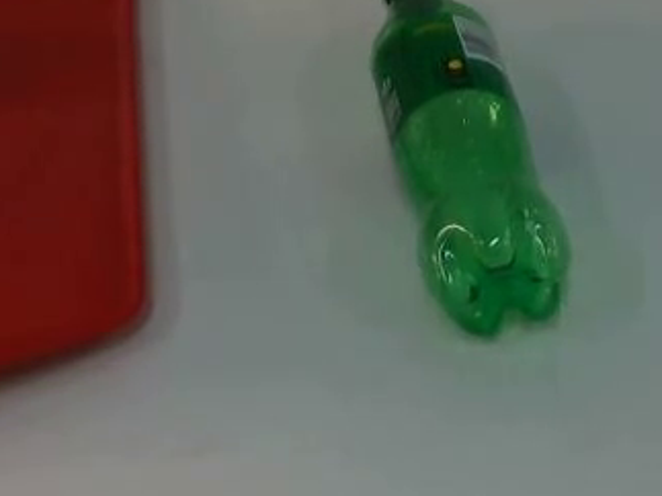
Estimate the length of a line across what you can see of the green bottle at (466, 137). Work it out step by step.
Actual size ~ 5.6 cm
Edges: (397, 157), (521, 122)
Size in pixels = sqrt((521 - 397)**2 + (157 - 122)**2) = 129 px
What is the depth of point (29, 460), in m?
0.490
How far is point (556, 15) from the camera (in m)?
0.668
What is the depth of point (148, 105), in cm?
63.5
